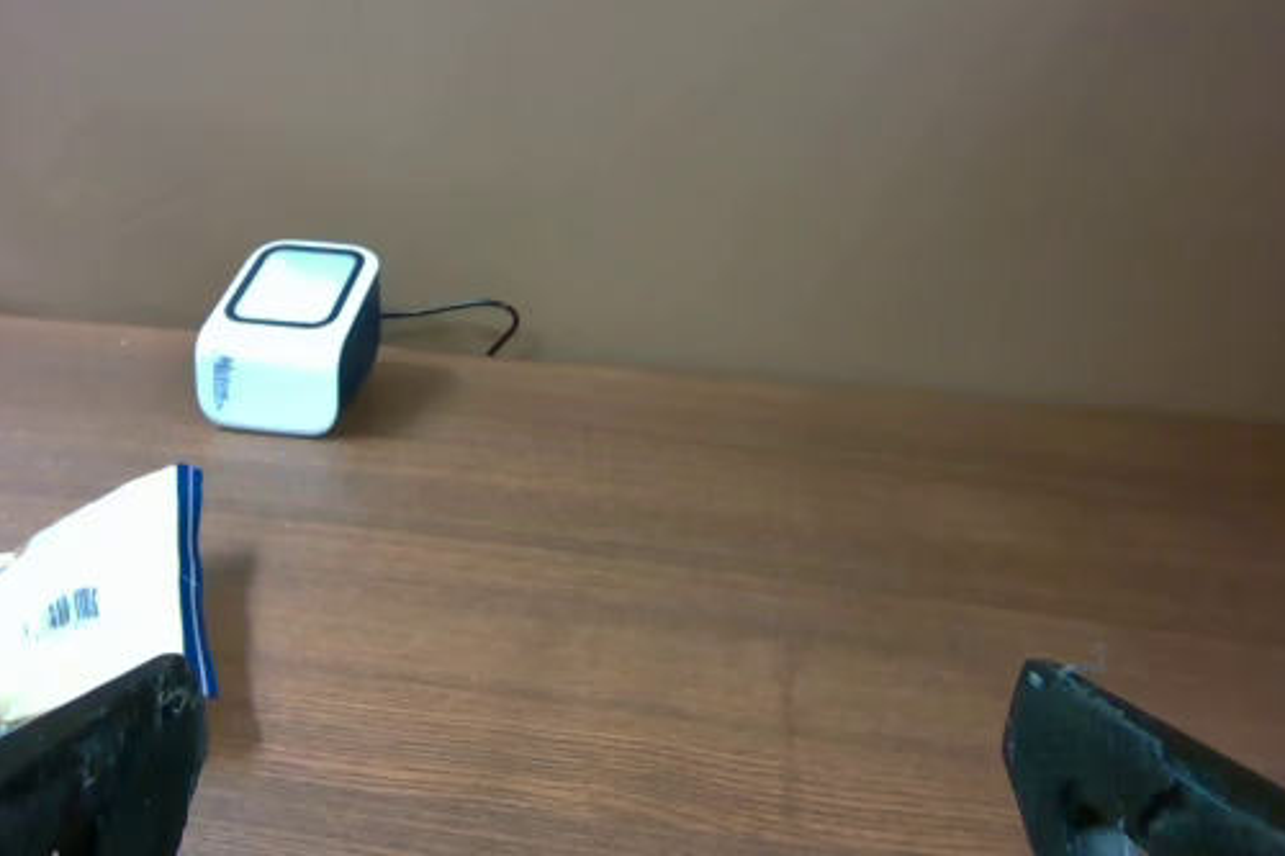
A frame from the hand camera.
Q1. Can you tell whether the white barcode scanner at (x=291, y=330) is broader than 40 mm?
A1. yep

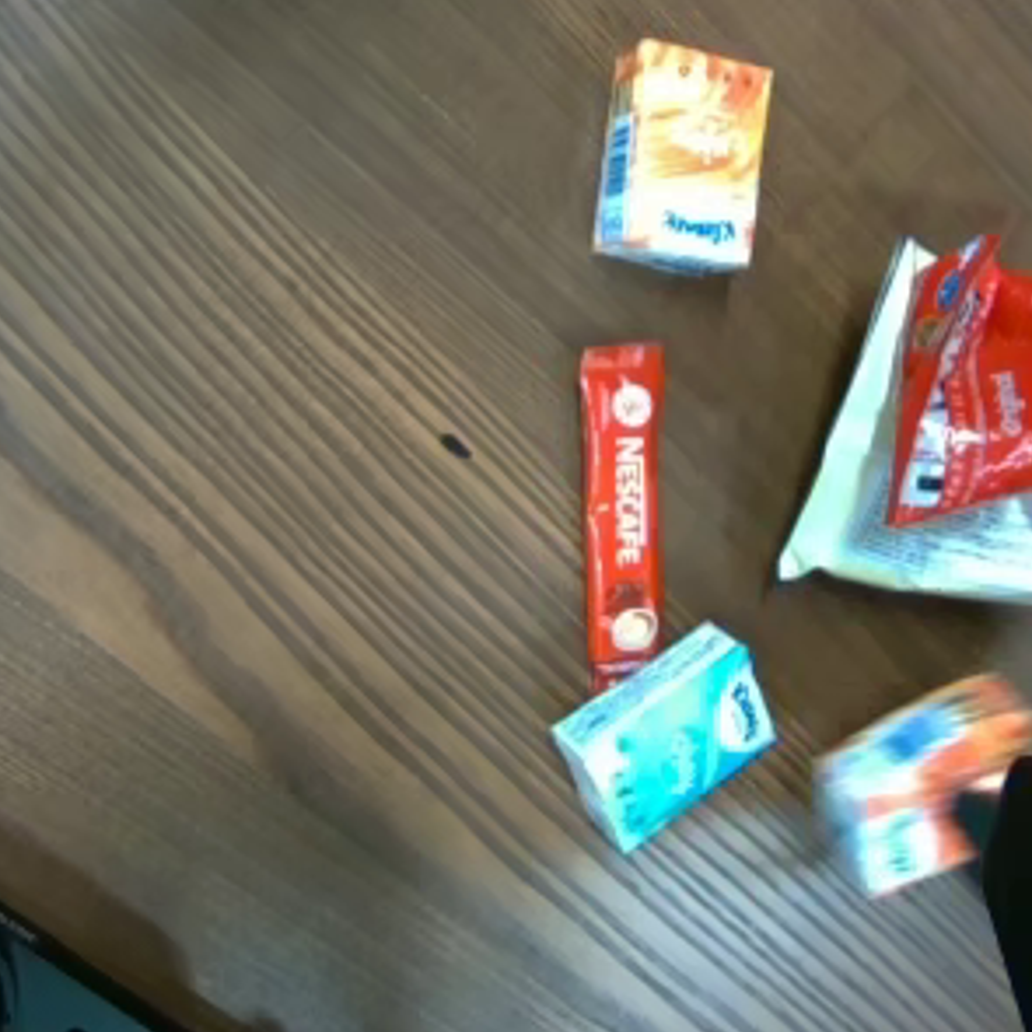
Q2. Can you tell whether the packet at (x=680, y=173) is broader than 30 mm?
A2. yep

